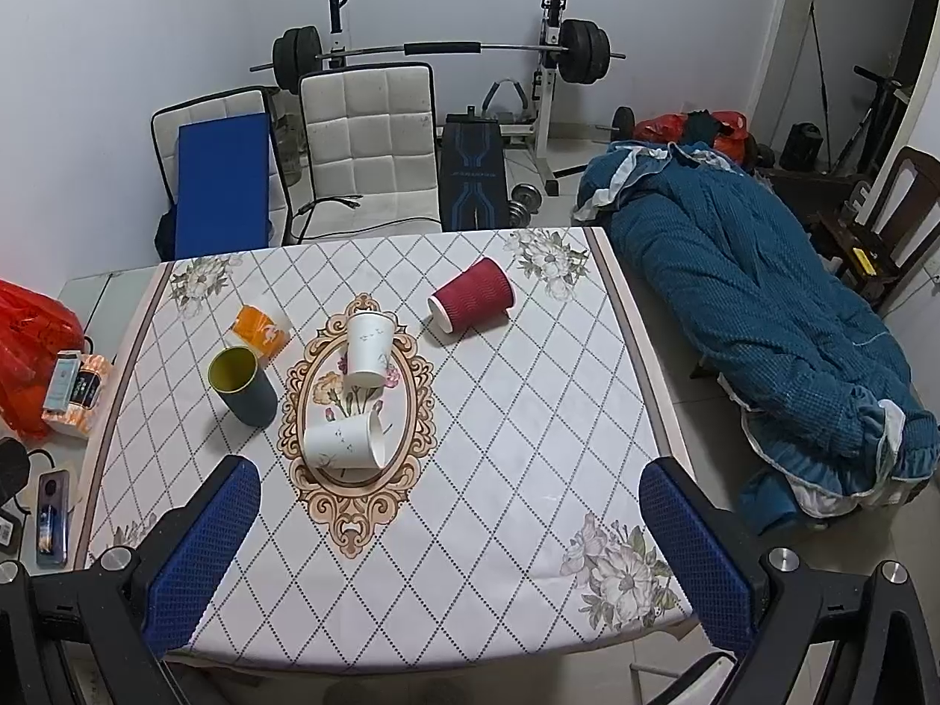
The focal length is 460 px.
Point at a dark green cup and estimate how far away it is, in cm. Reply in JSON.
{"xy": [237, 379], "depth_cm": 57.0}
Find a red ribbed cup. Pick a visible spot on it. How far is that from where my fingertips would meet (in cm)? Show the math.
Where the fingertips would meet: pixel (451, 455), depth ~ 12.9 cm
Red ribbed cup: pixel (478, 294), depth ~ 66.1 cm
Forward = object depth - fingertip depth = 66.1 - 12.9 = 53.2 cm
Right of the fingertips ~ 4.4 cm
Down from the fingertips ~ -8.5 cm
Straight-line distance = sqrt(forward**2 + right**2 + down**2) = sqrt(53.2**2 + 4.4**2 + (-8.5)**2) = 54.1 cm
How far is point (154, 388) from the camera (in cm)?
63.3
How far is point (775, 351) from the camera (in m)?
1.029
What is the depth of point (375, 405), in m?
0.624
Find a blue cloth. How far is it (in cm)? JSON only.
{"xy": [818, 375], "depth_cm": 92.4}
